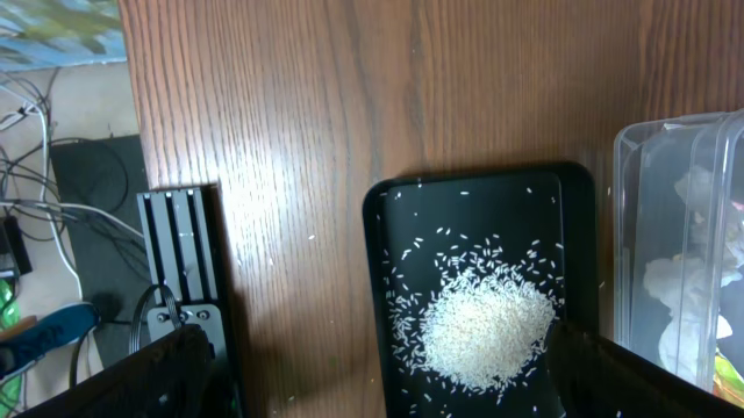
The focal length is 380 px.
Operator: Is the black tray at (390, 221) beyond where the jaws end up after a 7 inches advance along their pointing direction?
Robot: yes
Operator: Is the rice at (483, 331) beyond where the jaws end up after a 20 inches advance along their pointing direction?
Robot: no
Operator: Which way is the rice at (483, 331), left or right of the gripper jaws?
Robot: Confirmed: right.
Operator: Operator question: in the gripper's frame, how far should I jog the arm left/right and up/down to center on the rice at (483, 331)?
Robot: In the end effector's frame, pointing the fingers straight at the rice at (483, 331) calls for a shift of 10.4 centimetres right and 19.0 centimetres down.
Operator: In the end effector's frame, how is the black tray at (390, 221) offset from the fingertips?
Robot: It's 1.4 centimetres right, 9.0 centimetres down and 23.6 centimetres forward.
